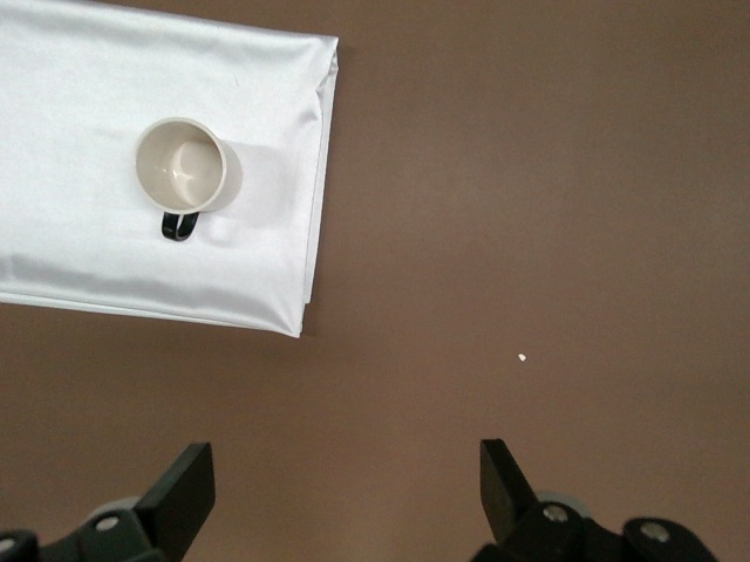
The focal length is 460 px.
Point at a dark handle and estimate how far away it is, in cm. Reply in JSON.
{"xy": [176, 228], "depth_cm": 52.3}
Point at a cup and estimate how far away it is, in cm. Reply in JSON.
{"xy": [189, 170], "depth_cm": 53.3}
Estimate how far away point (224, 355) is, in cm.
56.5
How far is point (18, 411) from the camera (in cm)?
56.2
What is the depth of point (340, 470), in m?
0.590
